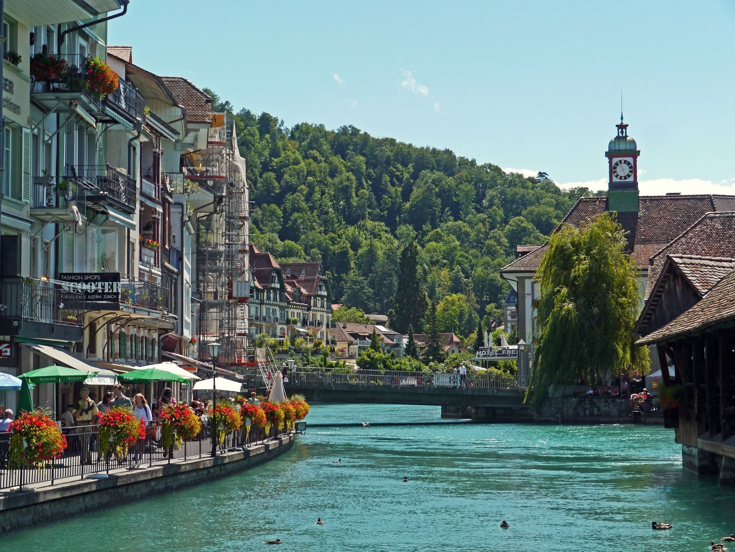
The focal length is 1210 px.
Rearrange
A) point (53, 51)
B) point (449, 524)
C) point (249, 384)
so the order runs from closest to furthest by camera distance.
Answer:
1. point (449, 524)
2. point (53, 51)
3. point (249, 384)

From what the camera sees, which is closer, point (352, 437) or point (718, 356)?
point (718, 356)

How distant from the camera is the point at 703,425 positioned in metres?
32.2

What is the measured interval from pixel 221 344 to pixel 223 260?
18.2 feet

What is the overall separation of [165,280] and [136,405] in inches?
937

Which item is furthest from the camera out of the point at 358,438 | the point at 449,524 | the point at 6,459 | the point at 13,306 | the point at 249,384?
the point at 249,384

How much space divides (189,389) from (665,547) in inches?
1493

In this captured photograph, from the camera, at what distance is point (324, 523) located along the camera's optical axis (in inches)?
993

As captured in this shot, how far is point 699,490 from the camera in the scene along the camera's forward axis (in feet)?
99.7

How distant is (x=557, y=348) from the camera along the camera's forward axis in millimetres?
65938

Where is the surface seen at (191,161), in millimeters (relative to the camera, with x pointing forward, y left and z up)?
(70188, 10201, 6630)

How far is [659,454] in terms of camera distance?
4447cm

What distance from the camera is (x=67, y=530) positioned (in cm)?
2172

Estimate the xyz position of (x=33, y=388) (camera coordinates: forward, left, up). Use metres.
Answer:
(33.59, 9.29, -3.13)

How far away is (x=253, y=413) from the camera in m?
38.3

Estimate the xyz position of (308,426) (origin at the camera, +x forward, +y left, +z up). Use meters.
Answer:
(72.19, 3.54, -8.97)

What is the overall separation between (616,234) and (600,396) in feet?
31.3

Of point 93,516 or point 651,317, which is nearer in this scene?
point 93,516

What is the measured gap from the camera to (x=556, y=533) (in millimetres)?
23969

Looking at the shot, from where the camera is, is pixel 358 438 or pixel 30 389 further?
pixel 358 438

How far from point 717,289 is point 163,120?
2908 centimetres

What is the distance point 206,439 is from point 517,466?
10605 mm

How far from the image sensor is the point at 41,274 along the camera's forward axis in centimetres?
3441
